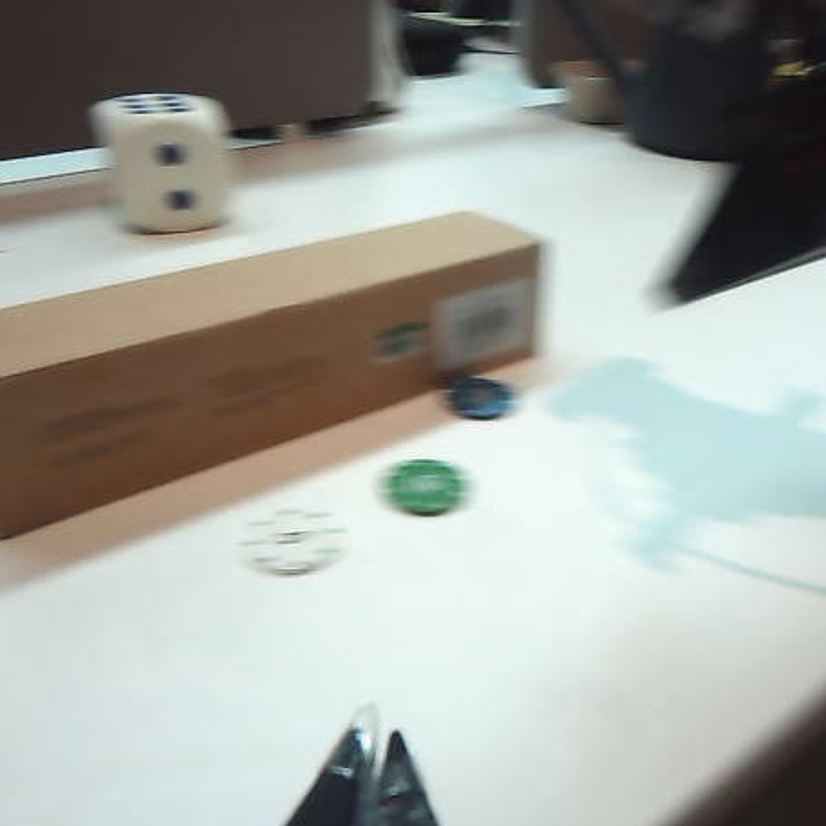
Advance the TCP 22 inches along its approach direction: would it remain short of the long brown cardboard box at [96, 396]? No.
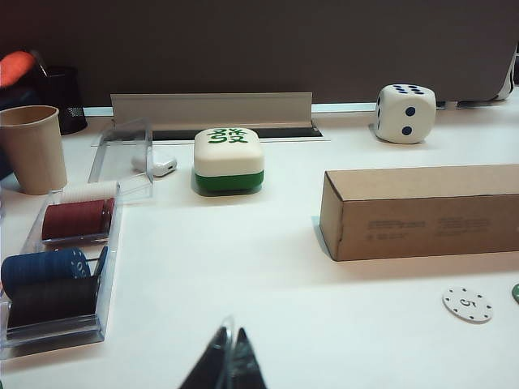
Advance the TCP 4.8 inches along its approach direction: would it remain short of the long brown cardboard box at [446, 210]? Yes.
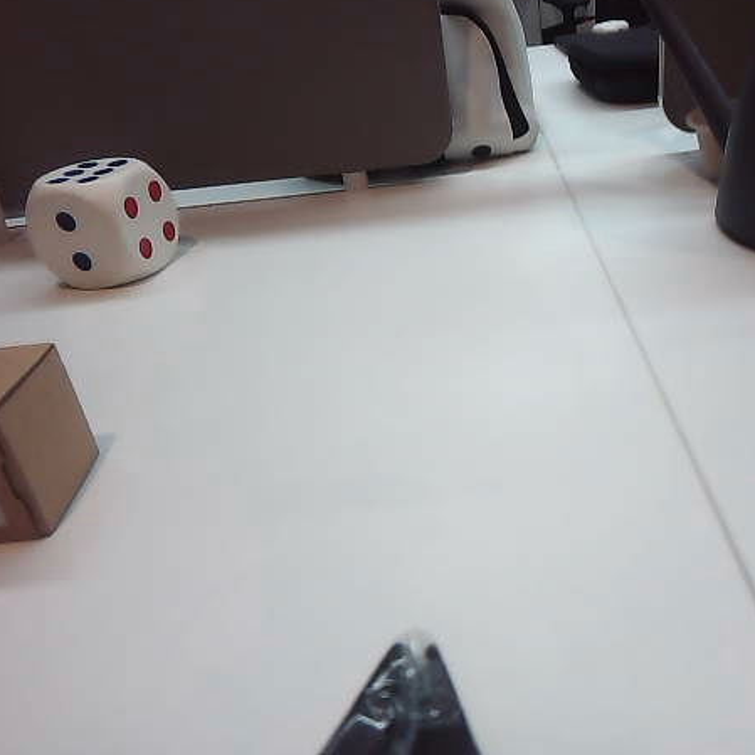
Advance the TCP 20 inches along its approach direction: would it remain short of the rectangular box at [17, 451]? No.
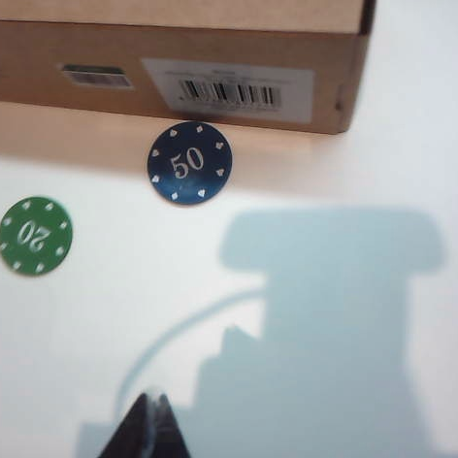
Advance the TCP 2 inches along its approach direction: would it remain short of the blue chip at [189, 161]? Yes.
